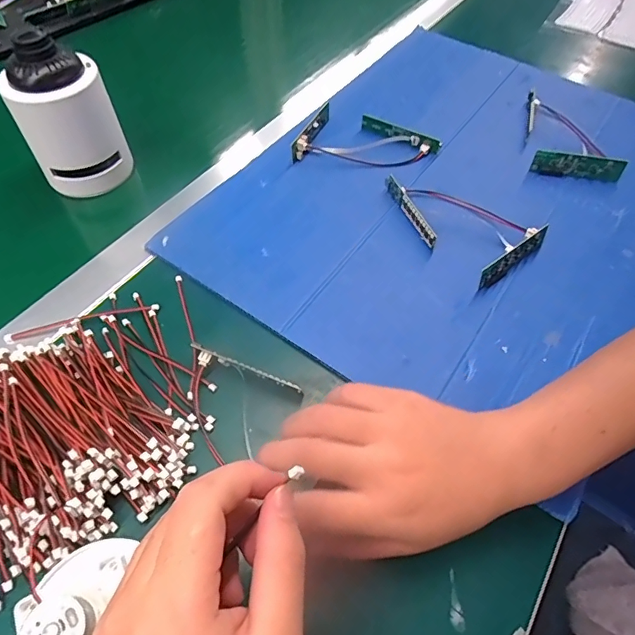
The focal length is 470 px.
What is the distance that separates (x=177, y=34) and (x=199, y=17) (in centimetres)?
7.3

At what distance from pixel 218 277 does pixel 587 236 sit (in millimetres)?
319

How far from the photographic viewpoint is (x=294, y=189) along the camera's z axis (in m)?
0.424

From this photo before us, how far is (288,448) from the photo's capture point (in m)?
0.237

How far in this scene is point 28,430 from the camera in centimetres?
27.3

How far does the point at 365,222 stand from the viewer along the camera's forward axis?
0.407 metres

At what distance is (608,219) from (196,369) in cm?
38.0

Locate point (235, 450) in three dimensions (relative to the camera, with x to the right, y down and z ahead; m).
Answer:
(-0.052, 0.084, 0.296)

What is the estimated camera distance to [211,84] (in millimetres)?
1206

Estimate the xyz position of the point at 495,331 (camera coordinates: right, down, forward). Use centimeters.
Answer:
(13.2, 1.0, 34.6)

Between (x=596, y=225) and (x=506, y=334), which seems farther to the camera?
(x=596, y=225)

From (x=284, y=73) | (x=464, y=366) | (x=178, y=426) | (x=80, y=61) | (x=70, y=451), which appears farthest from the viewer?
(x=284, y=73)

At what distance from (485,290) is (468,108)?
253mm

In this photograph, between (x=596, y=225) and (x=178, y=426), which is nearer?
(x=178, y=426)

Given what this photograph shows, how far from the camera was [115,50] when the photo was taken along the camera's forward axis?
1.114 meters

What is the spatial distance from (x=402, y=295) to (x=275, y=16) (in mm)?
959

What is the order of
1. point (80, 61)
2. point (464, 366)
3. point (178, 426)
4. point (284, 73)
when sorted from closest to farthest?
1. point (178, 426)
2. point (464, 366)
3. point (80, 61)
4. point (284, 73)

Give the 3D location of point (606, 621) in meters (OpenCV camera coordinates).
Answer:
(0.209, 0.220, 0.336)

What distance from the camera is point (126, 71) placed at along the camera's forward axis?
45.40 inches

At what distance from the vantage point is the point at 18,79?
358mm

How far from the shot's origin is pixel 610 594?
341mm

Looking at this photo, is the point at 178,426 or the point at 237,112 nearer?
the point at 178,426

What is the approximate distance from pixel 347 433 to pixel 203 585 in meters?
0.108
